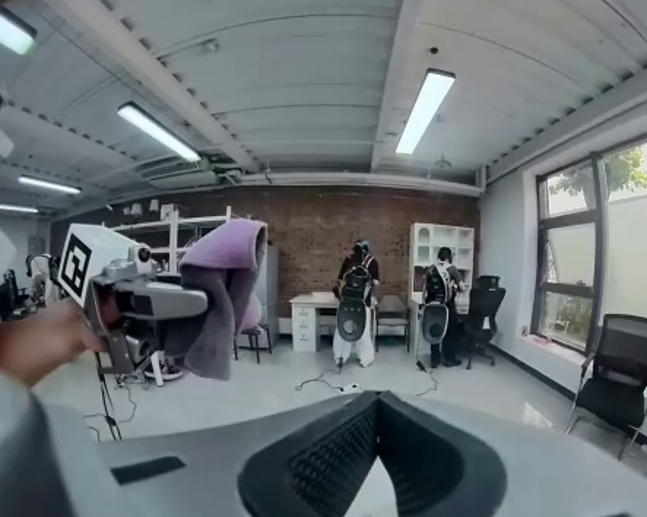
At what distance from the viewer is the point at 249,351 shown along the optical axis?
3077mm

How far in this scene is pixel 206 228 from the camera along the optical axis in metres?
3.899

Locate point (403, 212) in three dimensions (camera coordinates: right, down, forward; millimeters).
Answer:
(1310, -795, 3480)

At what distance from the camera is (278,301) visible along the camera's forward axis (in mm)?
3645

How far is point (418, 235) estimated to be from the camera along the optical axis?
3150mm

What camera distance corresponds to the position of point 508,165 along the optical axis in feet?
7.583

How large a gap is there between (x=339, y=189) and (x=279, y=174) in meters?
0.981

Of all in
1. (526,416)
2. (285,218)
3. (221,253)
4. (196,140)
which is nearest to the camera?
(221,253)

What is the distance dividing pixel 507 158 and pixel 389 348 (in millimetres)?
3381

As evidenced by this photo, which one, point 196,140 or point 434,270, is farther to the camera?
point 196,140

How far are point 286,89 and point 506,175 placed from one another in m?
3.157

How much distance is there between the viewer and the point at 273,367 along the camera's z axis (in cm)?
256.3

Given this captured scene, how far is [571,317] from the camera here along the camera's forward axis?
1436mm

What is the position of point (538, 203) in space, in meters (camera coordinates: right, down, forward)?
(2.829, -0.858, 2.075)

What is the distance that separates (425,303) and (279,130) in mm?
2866

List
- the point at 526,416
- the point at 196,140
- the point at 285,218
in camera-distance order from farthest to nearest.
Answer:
the point at 285,218 → the point at 196,140 → the point at 526,416

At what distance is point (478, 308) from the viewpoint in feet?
7.068

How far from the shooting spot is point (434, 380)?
78.11 inches

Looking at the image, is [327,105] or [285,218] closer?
[327,105]

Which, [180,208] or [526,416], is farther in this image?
[180,208]

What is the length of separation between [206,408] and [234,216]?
2.686 meters

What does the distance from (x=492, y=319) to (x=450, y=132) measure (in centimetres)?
243.6

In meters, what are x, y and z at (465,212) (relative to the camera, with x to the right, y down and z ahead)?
(2.440, -0.880, 3.330)
